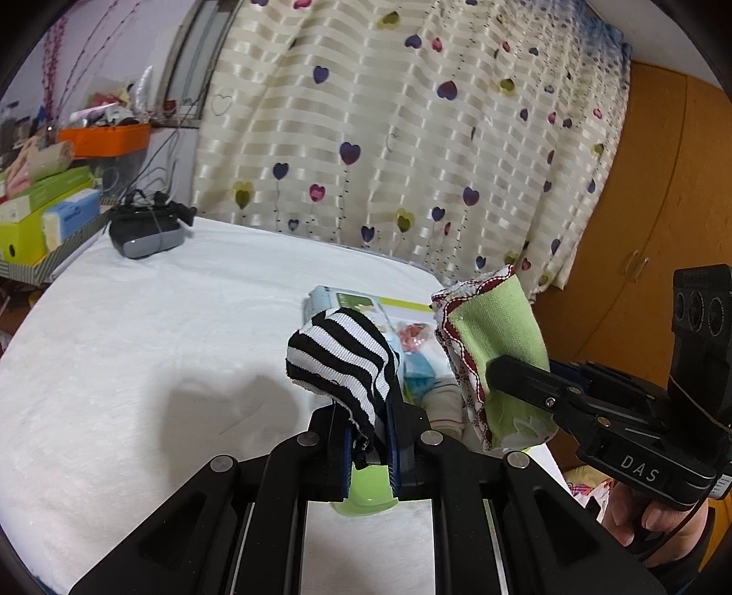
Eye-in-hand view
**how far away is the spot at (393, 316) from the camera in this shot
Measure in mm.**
461 millimeters

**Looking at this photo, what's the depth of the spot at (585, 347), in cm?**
80.1 centimeters

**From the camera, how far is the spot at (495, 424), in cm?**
14.6 centimeters

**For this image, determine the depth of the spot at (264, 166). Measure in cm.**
60.1 centimeters

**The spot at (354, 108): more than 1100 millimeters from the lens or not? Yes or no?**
no

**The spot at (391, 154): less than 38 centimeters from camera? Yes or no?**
no

